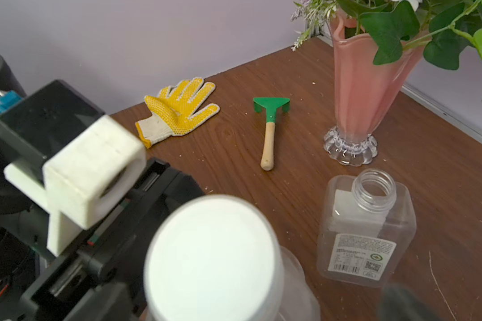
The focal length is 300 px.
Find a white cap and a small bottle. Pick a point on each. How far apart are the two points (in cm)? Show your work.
White cap: at (215, 259), depth ≈ 7.7 cm
Small bottle: at (367, 233), depth ≈ 31.1 cm
Difference in the image plane ≈ 15.3 cm
Depth difference = 31.1 − 7.7 = 23.4 cm
Straight-line distance = √(difference in the image plane² + depth difference²) = √(15.3² + 23.4²) = 28.0 cm
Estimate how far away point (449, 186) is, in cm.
48.4
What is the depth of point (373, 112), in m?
0.46
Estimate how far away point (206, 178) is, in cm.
52.1
